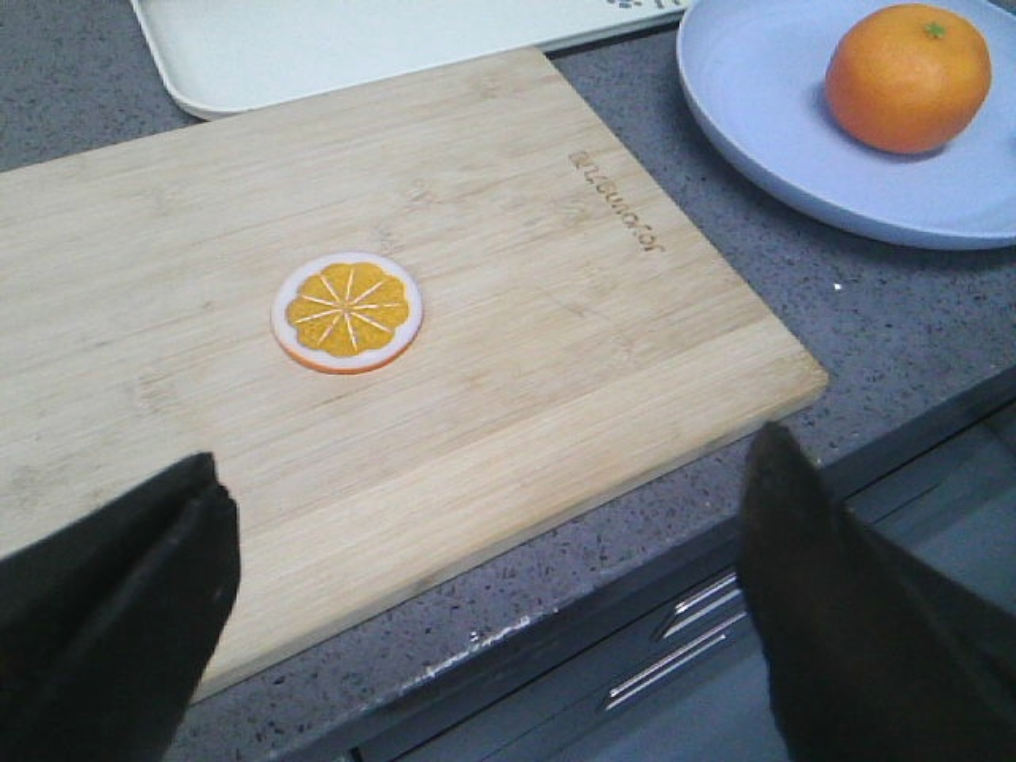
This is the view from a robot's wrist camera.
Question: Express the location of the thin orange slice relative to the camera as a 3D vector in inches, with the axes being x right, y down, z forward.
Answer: (-2.5, -0.5, 11.8)

